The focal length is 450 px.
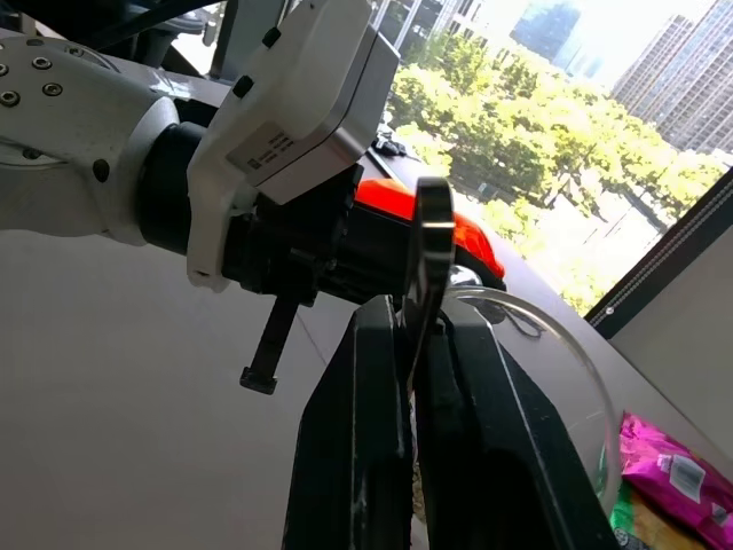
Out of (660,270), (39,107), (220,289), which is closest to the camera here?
(39,107)

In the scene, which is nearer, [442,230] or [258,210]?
[442,230]

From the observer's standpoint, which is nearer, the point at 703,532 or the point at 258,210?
the point at 258,210

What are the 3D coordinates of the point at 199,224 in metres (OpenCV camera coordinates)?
(-0.056, -0.020, 0.155)

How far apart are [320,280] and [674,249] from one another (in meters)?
0.918

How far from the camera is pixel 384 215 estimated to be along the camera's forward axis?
0.583ft

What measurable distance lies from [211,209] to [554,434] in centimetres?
12.4

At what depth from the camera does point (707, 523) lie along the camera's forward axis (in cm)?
35.9

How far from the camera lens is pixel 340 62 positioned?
0.369 feet

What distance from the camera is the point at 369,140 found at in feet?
0.403

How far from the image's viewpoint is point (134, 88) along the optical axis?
0.523 feet

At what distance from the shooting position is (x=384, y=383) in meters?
0.066

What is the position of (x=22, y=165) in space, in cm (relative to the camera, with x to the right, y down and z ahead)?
(-11.1, -3.8, 14.5)

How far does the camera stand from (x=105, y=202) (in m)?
0.160

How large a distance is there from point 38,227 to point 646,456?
1.533 ft

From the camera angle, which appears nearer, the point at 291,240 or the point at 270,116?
the point at 270,116

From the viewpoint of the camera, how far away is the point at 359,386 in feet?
0.216

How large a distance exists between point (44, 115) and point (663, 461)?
48.8 centimetres

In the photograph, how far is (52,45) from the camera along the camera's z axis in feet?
0.523

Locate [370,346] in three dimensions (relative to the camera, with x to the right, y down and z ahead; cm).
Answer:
(0.1, 1.0, 7.3)

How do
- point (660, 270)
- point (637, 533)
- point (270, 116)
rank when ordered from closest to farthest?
1. point (270, 116)
2. point (637, 533)
3. point (660, 270)

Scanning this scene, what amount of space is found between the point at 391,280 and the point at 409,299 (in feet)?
0.359

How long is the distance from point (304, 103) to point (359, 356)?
0.069 metres
